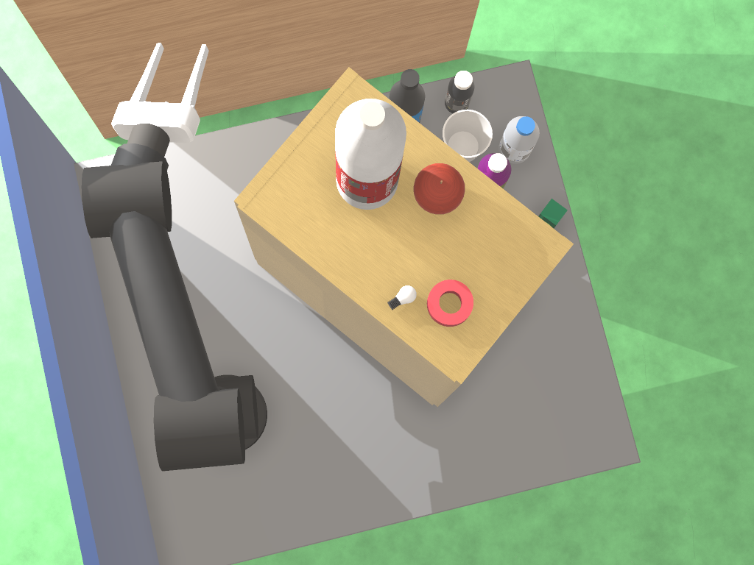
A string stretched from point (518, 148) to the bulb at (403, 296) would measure 1.7 feet.
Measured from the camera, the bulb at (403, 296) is 5.8 feet away.
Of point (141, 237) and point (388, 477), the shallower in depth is point (141, 237).
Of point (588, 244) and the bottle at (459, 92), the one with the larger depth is point (588, 244).
